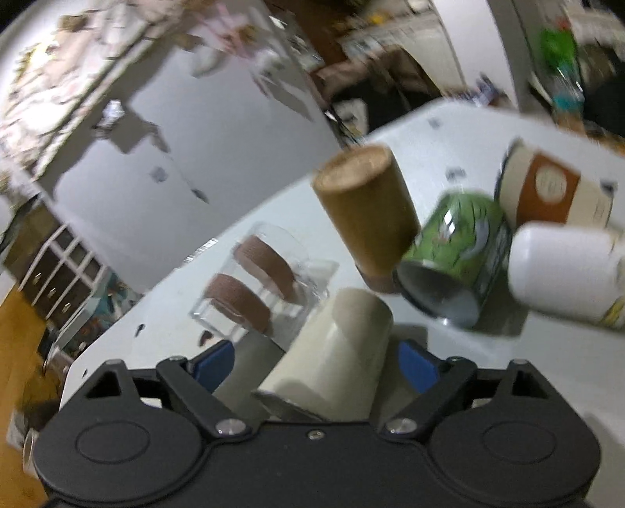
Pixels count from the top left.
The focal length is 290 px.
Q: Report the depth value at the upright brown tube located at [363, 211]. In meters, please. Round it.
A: 0.20 m.
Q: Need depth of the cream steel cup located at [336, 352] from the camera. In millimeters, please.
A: 177 mm.
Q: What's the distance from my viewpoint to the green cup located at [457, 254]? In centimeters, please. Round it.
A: 17 cm.
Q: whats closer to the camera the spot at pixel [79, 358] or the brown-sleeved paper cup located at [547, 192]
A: The brown-sleeved paper cup located at [547, 192].
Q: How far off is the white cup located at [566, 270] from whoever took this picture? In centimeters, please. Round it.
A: 14 cm.
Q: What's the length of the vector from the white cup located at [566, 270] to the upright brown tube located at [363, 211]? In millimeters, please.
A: 151 mm.
